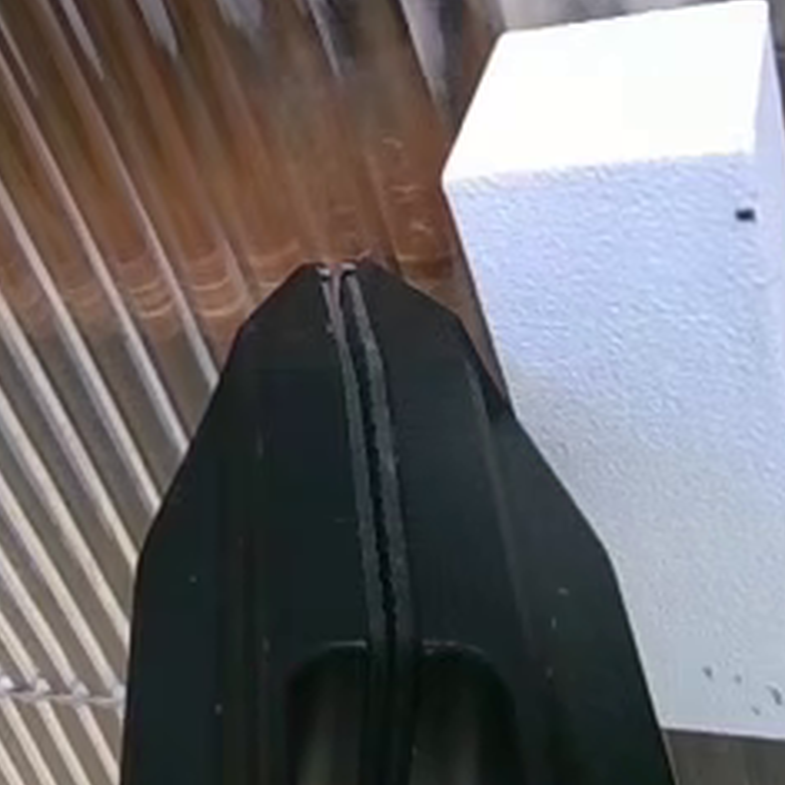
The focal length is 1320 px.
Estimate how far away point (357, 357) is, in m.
0.091
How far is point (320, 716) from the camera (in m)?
0.068
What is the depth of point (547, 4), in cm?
11.5
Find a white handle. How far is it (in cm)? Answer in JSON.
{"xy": [666, 334], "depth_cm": 9.2}
